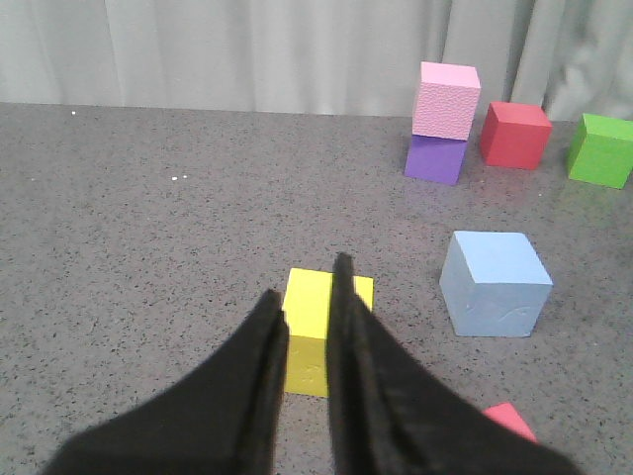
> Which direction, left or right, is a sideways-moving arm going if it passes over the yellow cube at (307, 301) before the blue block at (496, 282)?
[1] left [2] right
[2] right
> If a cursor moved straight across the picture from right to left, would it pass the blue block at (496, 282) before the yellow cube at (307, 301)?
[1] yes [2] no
[1] yes
